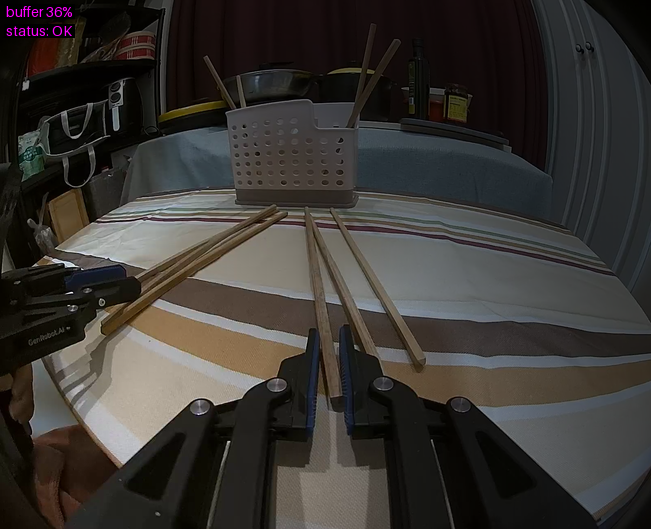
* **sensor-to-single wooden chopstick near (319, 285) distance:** 17.4 cm
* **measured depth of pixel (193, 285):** 18.3 cm
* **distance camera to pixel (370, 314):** 15.3 cm
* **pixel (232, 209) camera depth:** 35.0 cm
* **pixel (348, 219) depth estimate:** 29.2 cm
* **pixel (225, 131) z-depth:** 64.1 cm
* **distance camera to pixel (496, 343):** 12.2 cm
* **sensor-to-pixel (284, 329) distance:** 14.3 cm
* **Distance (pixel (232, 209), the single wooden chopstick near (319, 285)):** 24.1 cm
